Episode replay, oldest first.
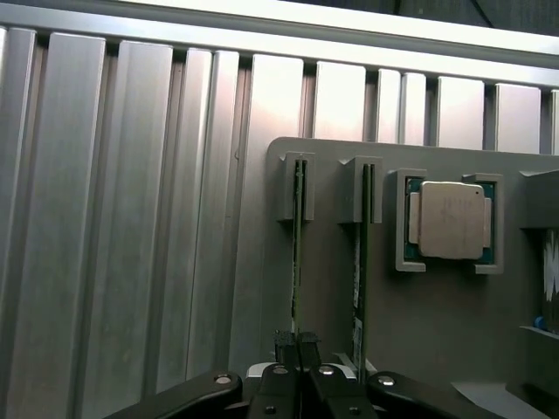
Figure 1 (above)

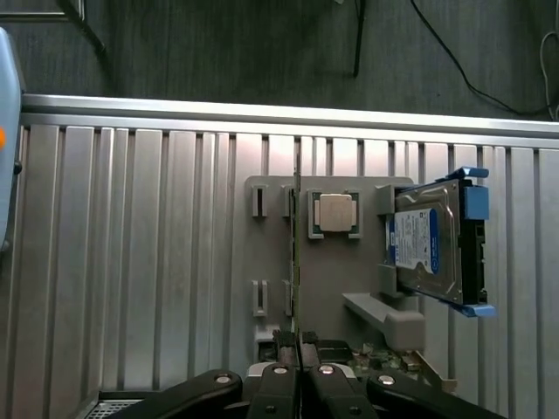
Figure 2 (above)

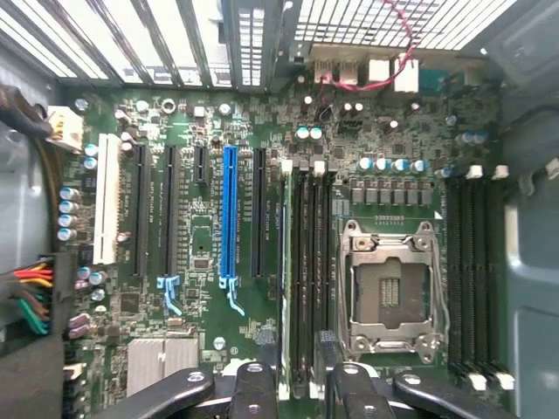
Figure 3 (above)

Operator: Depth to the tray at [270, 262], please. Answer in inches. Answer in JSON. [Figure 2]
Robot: {"estimate_in": 16.0}
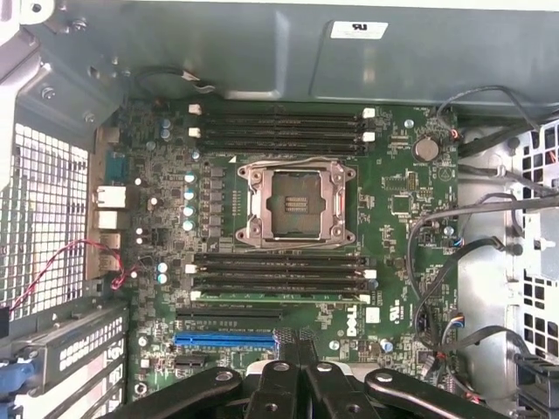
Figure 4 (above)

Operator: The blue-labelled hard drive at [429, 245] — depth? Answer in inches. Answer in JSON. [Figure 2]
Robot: {"estimate_in": 12.5}
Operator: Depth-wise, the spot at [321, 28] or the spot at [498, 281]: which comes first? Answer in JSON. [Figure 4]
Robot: {"estimate": "spot at [321, 28]"}
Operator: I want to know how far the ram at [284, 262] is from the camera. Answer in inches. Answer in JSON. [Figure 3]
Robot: {"estimate_in": 9.4}
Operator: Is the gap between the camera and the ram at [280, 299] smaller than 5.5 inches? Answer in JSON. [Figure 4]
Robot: {"estimate": false}
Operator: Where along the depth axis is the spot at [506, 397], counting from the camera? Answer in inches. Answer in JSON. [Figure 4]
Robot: {"estimate_in": 11.9}
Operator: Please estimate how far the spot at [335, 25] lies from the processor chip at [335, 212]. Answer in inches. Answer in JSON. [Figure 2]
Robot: {"estimate_in": 47.5}
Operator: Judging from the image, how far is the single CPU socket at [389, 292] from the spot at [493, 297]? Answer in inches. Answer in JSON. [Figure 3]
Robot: {"estimate_in": 3.1}
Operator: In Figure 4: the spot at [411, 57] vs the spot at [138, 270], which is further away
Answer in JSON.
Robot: {"estimate": "spot at [138, 270]"}
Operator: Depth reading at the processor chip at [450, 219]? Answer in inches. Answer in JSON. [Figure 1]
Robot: {"estimate_in": 7.6}
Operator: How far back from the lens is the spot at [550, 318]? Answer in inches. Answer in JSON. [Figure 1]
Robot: {"estimate_in": 7.8}
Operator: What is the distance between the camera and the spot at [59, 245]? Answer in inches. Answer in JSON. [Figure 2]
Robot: {"estimate_in": 15.4}
